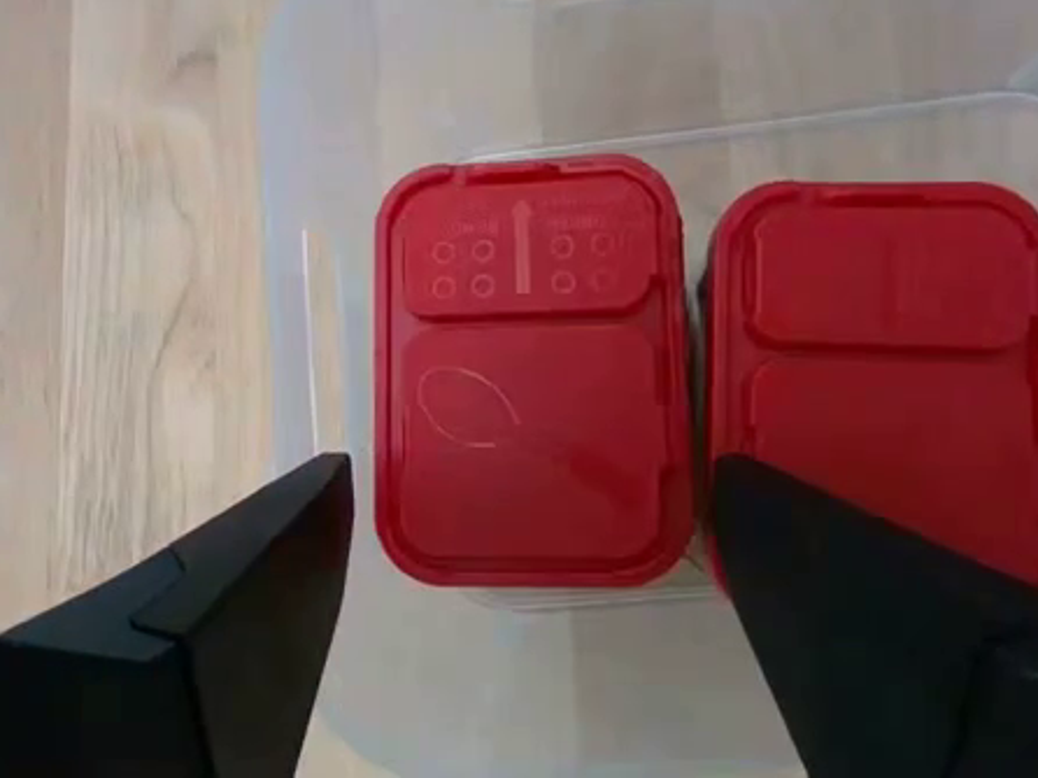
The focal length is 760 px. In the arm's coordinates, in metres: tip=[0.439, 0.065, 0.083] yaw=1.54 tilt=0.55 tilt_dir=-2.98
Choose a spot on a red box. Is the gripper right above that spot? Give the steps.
Red box: at (531, 348)
Spot straight below the gripper: (532, 497)
Gap right in the image ~ 0.000 m
Gap up in the image ~ 0.021 m
Image right, in the arm's axes = (cos(yaw), sin(yaw)) = (cos(1.54), sin(1.54)) = (0.031, 1.000)
Image up, in the arm's axes = (-sin(yaw), cos(yaw)) = (-1.000, 0.031)
Move = gap right * image right + gap up * image up = 0.000 * (0.031, 1.000) + 0.021 * (-1.000, 0.031) = (-0.021, 0.001) m
Goal = tip + move = (0.439, 0.065) + (-0.021, 0.001) = (0.418, 0.066) m
Length of the move = sqrt((-0.021)**2 + 0.001**2) = 0.021 m
Lined up (within 0.02 m)? 0.021 >= 0.02, so no
